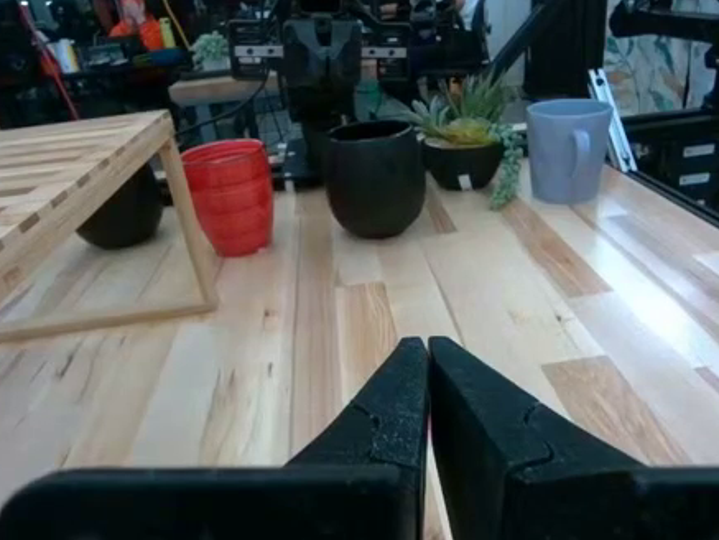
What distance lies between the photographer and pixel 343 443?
6.3cm

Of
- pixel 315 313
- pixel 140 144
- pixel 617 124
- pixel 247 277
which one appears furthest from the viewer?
pixel 617 124

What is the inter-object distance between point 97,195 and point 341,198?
308mm

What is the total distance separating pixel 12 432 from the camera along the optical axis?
35.6 centimetres

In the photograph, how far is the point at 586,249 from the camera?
49.7cm

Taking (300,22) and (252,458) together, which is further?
(300,22)

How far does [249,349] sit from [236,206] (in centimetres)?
19.0

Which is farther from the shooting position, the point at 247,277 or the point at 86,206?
the point at 247,277

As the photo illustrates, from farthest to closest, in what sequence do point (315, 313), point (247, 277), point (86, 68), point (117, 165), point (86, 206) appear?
point (86, 68), point (247, 277), point (315, 313), point (117, 165), point (86, 206)

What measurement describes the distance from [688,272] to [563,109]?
25.8cm

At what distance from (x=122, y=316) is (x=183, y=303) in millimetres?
54

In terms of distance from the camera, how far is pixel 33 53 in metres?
4.330

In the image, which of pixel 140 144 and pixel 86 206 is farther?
pixel 140 144

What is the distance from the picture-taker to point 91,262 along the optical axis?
60.4 centimetres

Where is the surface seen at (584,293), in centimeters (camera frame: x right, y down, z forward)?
(18.4, 1.9, 42.8)

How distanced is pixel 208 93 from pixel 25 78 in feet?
10.560

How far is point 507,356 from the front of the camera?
36.7cm

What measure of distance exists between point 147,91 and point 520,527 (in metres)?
5.370

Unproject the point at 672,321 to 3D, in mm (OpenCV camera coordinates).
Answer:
(228, 38, 379)

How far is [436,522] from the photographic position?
0.259 meters

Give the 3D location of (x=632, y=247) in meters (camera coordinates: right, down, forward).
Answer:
(0.256, -0.021, 0.490)

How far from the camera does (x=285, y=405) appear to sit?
0.349 metres

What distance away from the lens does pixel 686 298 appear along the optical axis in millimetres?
403
